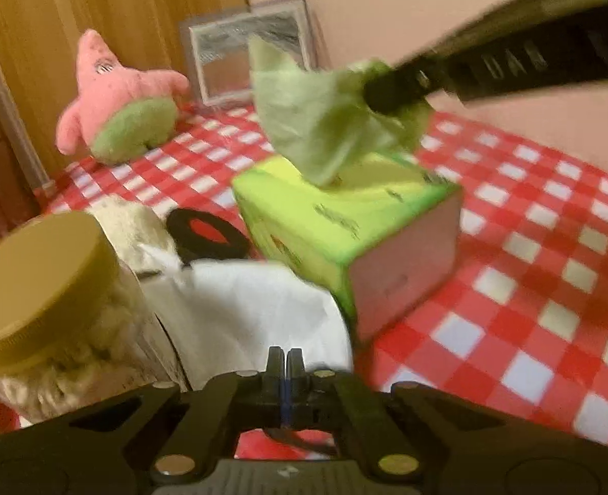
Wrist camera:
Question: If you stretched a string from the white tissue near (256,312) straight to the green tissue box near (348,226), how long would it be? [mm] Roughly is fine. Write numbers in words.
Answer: Eighty millimetres

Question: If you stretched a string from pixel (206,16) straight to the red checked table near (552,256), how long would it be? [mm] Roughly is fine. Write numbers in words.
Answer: Six hundred eighteen millimetres

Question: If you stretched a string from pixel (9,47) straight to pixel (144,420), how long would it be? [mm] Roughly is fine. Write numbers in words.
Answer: Six hundred ninety-four millimetres

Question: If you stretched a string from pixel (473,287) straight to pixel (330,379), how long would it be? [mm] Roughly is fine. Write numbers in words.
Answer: One hundred ninety-two millimetres

